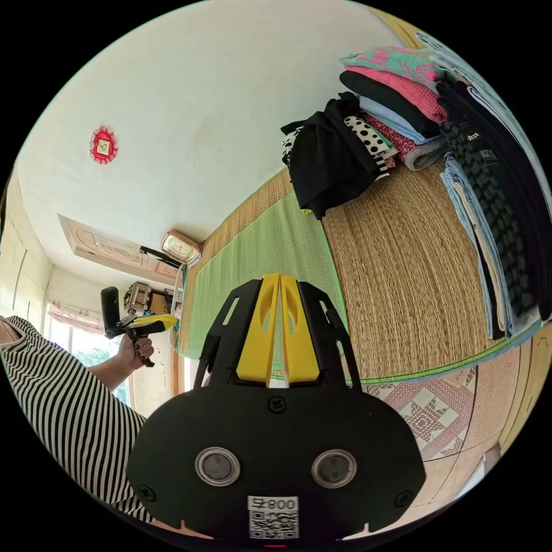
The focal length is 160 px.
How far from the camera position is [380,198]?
15.27 inches

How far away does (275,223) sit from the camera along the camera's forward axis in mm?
683

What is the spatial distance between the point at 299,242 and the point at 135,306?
257.1 centimetres

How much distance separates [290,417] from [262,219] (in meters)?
0.80

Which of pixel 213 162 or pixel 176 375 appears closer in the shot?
pixel 213 162

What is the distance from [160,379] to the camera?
2.27 metres

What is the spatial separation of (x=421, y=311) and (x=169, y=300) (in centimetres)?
300.0

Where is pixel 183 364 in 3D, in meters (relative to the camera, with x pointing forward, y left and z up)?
(2.470, 1.779, -1.593)

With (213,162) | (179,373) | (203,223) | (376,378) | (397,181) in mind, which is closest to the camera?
(376,378)

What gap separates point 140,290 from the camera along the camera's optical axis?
6.329 ft

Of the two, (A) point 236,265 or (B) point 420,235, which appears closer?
(B) point 420,235

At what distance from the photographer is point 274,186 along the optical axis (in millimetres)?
778

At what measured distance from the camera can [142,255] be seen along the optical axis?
1.47m

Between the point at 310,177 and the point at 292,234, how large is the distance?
24.0 centimetres

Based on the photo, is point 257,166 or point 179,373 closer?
point 257,166

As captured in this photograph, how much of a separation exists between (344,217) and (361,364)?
0.42 meters

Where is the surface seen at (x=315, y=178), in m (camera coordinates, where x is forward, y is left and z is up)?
(0.370, -0.099, 0.266)

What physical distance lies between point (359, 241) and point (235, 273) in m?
0.59

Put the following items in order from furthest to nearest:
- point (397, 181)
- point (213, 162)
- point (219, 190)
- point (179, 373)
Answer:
point (179, 373), point (219, 190), point (213, 162), point (397, 181)

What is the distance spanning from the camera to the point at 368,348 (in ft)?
1.07

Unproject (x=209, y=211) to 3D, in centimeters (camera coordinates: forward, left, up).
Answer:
(101.0, 48.2, 47.4)

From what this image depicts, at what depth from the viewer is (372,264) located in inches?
14.64

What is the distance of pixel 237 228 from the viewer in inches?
36.25
